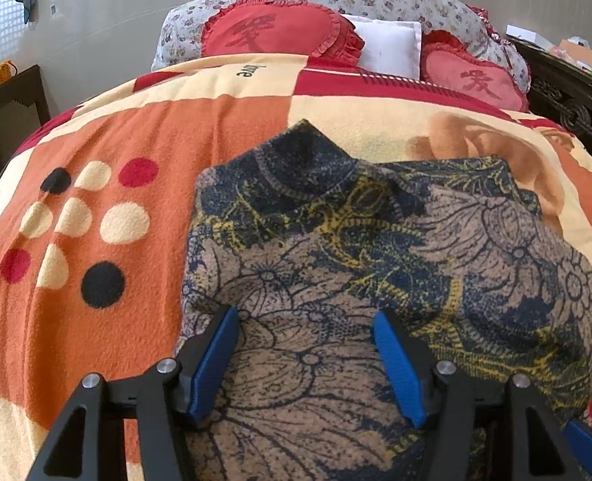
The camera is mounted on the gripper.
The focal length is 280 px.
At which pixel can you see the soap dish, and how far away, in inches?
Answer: The camera can't see the soap dish from here.
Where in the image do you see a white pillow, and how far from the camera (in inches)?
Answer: 387,46, 21.2 inches
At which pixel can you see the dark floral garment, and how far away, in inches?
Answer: 360,259, 4.9 inches
